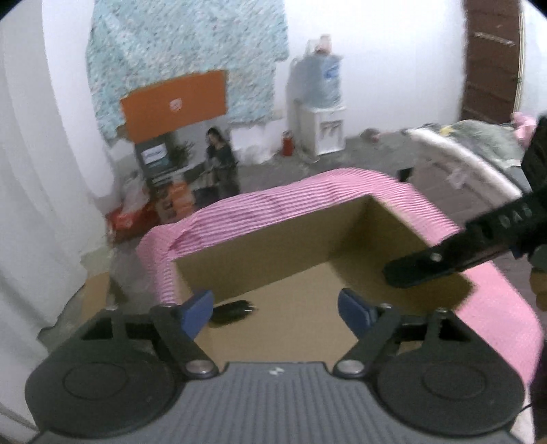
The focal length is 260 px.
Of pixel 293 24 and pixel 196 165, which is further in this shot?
pixel 293 24

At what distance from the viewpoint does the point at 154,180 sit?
3.497 ft

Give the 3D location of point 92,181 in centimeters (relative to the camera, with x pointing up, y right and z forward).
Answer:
(28.8, -101.2, 113.3)

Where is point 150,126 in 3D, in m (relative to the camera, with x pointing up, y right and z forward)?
(0.450, -0.521, 0.916)

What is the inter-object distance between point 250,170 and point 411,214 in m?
1.395

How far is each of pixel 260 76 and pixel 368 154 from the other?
101.6 cm

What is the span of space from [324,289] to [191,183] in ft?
3.215

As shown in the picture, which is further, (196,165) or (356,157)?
(356,157)

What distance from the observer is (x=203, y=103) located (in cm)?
97.7

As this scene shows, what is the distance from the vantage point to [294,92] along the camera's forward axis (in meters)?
1.720

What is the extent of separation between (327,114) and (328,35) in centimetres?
60.3

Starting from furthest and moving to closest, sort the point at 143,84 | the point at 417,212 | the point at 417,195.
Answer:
the point at 143,84, the point at 417,195, the point at 417,212

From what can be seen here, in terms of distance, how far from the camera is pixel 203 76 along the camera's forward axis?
35.27 inches

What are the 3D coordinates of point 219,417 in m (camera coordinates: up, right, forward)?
(-0.038, -0.012, 0.042)

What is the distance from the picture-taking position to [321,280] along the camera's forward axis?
1.320ft

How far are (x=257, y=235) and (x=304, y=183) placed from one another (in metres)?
0.298

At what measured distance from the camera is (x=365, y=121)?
2.031m

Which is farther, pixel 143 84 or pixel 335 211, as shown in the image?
pixel 143 84

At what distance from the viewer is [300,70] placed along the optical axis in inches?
62.59

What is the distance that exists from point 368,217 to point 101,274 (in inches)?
38.20

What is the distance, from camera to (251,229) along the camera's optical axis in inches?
20.15

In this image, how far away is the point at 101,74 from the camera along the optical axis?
1148mm

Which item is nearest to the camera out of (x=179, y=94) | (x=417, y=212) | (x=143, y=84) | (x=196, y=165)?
(x=417, y=212)
